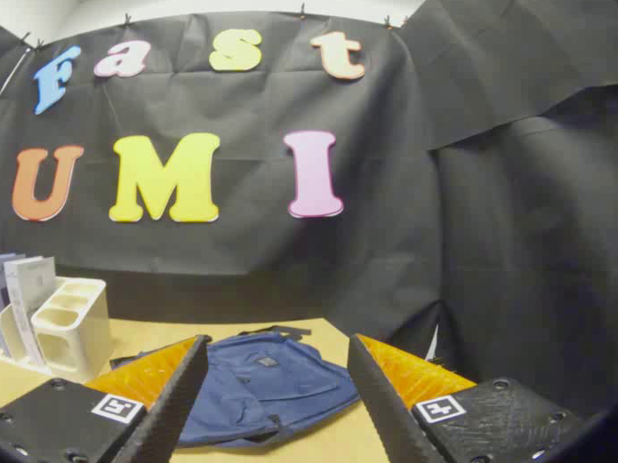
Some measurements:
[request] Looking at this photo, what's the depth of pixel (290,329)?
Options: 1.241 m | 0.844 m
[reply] 0.844 m
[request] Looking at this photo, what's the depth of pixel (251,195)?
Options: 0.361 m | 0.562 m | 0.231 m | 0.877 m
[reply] 0.877 m
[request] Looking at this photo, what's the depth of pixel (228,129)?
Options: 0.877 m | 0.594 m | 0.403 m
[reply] 0.877 m
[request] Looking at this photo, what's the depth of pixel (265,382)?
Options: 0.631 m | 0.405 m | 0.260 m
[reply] 0.405 m
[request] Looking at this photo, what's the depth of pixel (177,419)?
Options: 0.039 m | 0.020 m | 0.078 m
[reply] 0.078 m
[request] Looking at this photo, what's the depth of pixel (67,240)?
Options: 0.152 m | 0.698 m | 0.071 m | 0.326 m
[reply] 0.698 m
